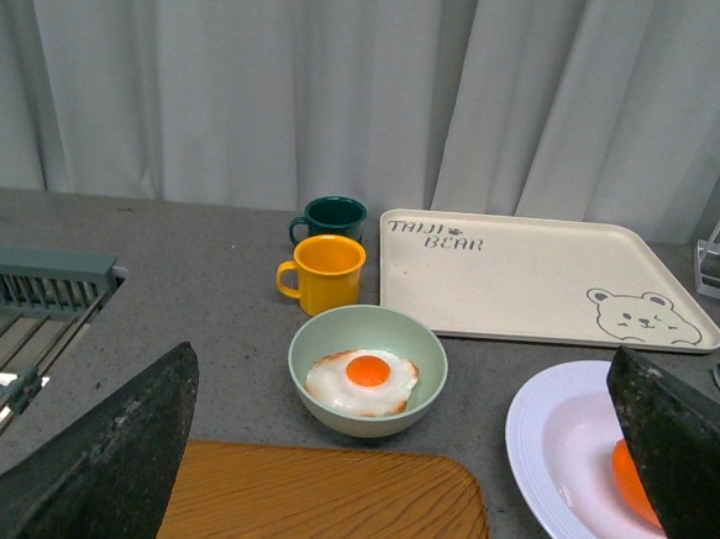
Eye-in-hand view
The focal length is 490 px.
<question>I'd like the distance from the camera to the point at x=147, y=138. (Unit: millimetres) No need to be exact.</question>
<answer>Roughly 726 millimeters</answer>
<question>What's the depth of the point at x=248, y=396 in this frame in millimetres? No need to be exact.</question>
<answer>Roughly 447 millimeters</answer>
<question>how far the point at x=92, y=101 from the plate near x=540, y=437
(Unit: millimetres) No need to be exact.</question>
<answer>Roughly 696 millimeters</answer>
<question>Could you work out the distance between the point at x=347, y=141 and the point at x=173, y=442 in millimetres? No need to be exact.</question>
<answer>Roughly 645 millimeters</answer>
